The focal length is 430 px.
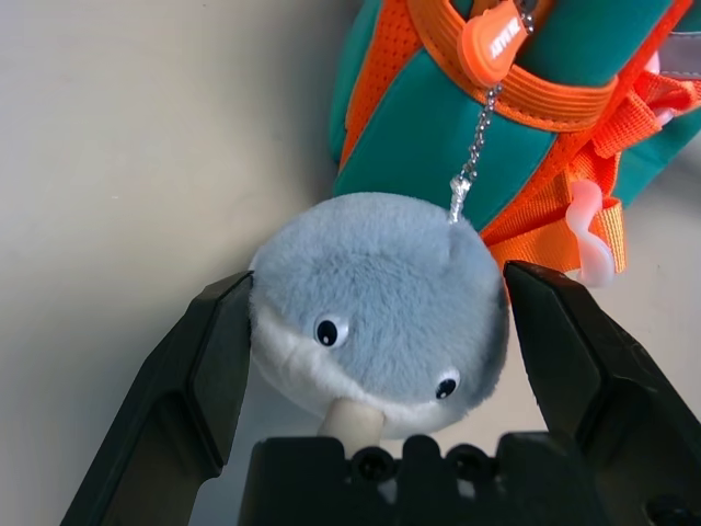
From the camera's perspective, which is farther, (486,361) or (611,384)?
(486,361)

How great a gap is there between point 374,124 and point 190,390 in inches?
3.92

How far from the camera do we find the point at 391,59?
0.13 m

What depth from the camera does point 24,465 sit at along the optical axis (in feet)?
0.41

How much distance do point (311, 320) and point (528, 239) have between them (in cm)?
9.7

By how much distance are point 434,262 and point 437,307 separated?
0.01 metres

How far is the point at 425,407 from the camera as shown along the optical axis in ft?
0.34

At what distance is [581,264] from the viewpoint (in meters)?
0.15

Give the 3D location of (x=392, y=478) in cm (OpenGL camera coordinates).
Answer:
(0.6, -3.2, -6.4)

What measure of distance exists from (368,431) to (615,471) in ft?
0.16

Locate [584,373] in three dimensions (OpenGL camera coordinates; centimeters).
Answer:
(4.5, -2.1, -8.2)

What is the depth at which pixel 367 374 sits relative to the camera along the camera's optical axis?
0.337ft

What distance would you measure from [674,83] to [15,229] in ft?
0.81

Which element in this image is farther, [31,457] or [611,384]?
[31,457]

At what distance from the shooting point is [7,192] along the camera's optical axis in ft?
0.51

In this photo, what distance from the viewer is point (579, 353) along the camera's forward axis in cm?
8.4

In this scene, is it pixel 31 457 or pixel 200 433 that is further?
pixel 31 457

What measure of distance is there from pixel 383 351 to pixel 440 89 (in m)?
0.08

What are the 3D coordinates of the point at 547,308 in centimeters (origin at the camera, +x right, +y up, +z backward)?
(4.5, -1.0, -9.9)

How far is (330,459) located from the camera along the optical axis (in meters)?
0.07

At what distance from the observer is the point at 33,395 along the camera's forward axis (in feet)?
0.43
